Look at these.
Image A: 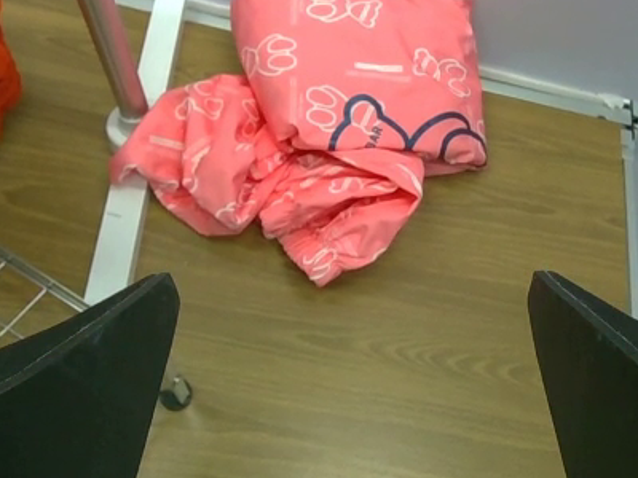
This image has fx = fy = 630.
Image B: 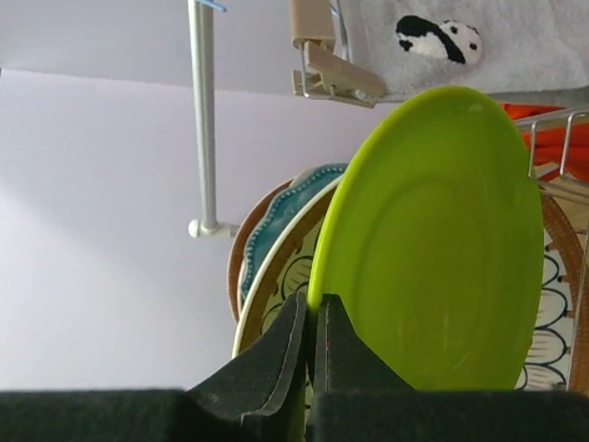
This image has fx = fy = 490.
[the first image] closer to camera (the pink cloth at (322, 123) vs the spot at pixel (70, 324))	The spot at pixel (70, 324)
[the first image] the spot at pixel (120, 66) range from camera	48cm
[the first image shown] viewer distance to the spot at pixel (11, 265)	52cm
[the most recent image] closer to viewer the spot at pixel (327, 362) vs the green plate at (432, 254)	The spot at pixel (327, 362)
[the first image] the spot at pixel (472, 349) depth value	52cm
